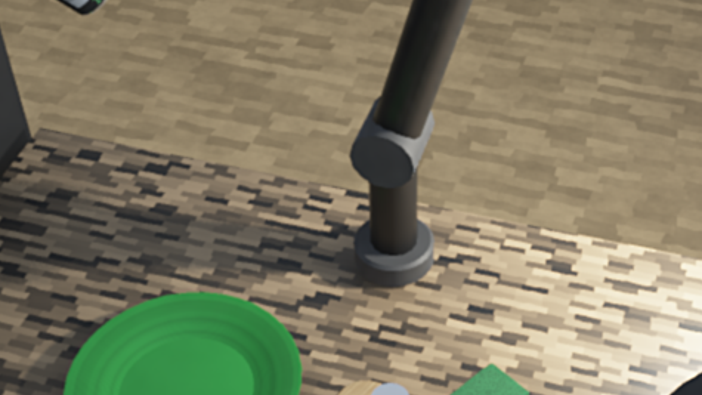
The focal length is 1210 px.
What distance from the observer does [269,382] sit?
131.6 centimetres

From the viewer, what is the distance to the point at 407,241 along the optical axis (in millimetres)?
1401

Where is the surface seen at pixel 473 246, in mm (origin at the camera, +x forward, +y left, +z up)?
(1465, -149, -59)

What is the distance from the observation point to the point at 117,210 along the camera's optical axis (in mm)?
1532

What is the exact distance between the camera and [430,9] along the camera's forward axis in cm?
115.5

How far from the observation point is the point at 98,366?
133.6cm

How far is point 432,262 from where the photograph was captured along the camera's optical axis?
1.435 meters

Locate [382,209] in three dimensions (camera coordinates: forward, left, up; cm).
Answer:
(136.2, -3.5, -1.3)

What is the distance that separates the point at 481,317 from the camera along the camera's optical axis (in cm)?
138.3

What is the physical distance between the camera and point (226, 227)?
1.504m

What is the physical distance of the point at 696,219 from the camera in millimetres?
2679

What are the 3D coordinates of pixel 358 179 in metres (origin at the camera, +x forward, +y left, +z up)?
(2.811, -0.018, 0.041)
